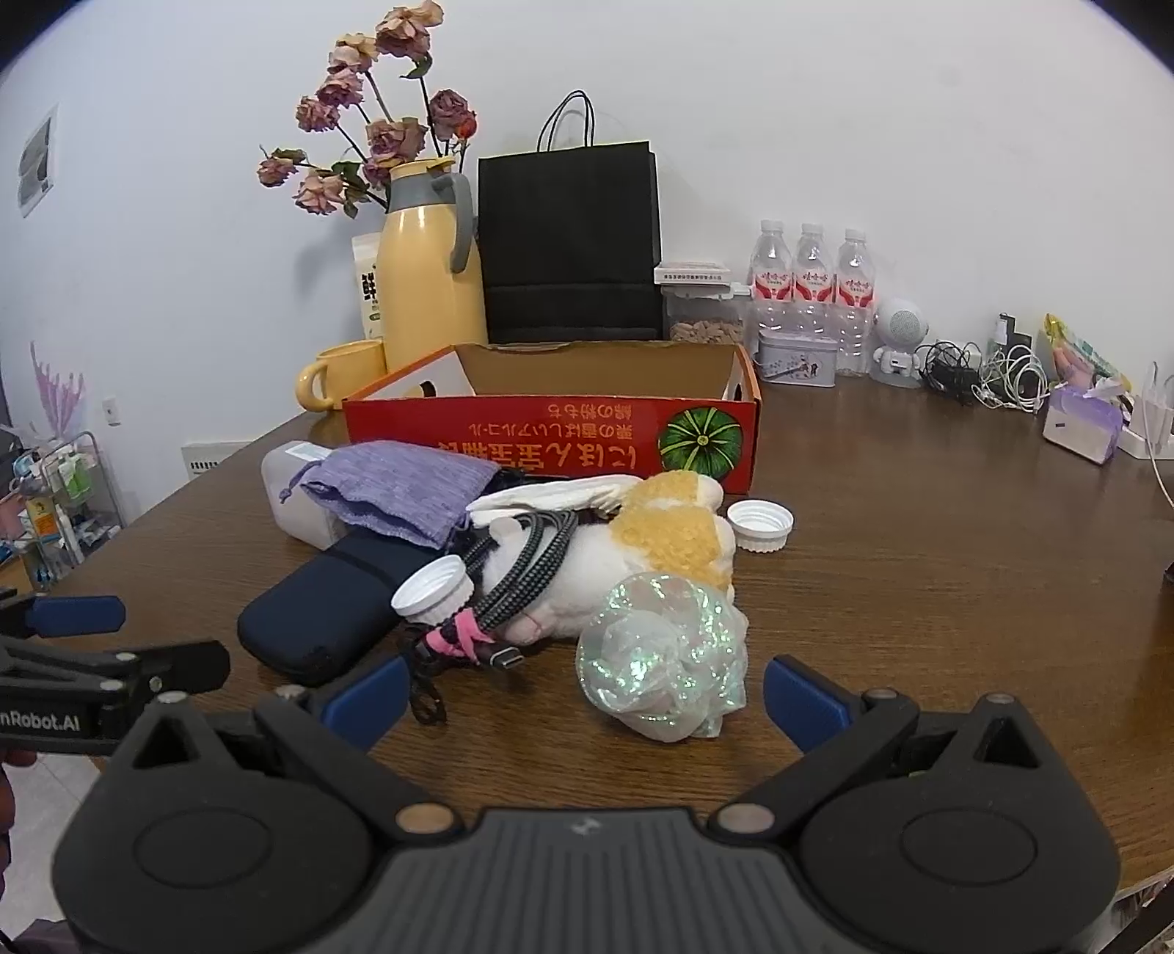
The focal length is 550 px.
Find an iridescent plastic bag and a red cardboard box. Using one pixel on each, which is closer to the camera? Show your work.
Iridescent plastic bag: pixel (662, 654), depth ~ 18.2 cm
Red cardboard box: pixel (580, 409), depth ~ 37.7 cm
Depths: 18.2 < 37.7
Closer to the camera: iridescent plastic bag
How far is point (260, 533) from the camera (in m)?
0.375
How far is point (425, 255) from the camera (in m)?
0.583
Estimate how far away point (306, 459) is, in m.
0.320
